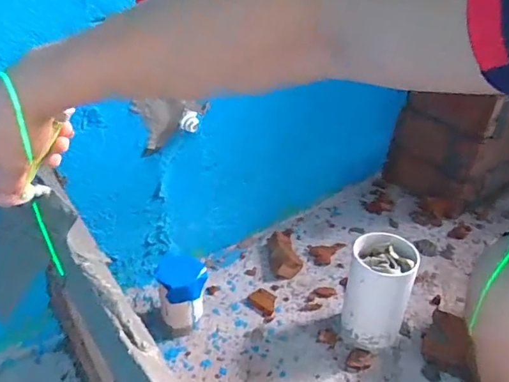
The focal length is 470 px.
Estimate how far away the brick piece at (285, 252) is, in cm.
102.5
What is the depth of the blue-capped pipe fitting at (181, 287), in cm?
83.2
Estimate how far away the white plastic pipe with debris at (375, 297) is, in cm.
83.8
